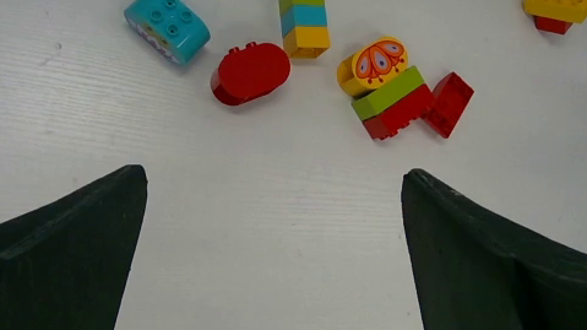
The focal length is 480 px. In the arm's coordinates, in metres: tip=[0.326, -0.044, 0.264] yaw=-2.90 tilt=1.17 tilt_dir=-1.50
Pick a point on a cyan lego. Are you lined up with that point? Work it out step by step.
Cyan lego: pixel (158, 16)
Where the gripper would land if lowered vertically: (163, 218)
Gap right in the image ≈ -0.020 m
Gap up in the image ≈ 0.147 m
Image right, in the arm's axes = (cos(yaw), sin(yaw)) = (cos(-2.90), sin(-2.90)) = (-0.971, -0.239)
Image up, in the arm's axes = (-sin(yaw), cos(yaw)) = (0.239, -0.971)
Move = gap right × image right + gap up × image up = -0.020 × (-0.971, -0.239) + 0.147 × (0.239, -0.971) = (0.055, -0.138) m
New position = tip + move = (0.326, -0.044) + (0.055, -0.138) = (0.381, -0.182) m
Distance to move = √(0.055² + (-0.138)²) = 0.149 m
Lined up (within 0.02 m)? 0.149 ≥ 0.02, so no
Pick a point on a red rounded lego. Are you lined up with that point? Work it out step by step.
Red rounded lego: pixel (253, 71)
Where the gripper would land if lowered vertically: (163, 218)
Gap right in the image ≈ 0.057 m
Gap up in the image ≈ 0.116 m
Image right, in the arm's axes = (cos(yaw), sin(yaw)) = (cos(-2.90), sin(-2.90)) = (-0.971, -0.239)
Image up, in the arm's axes = (-sin(yaw), cos(yaw)) = (0.239, -0.971)
Move = gap right × image right + gap up × image up = 0.057 × (-0.971, -0.239) + 0.116 × (0.239, -0.971) = (-0.028, -0.126) m
New position = tip + move = (0.326, -0.044) + (-0.028, -0.126) = (0.298, -0.170) m
Distance to move = √((-0.028)² + (-0.126)²) = 0.129 m
Lined up (within 0.02 m)? 0.129 ≥ 0.02, so no
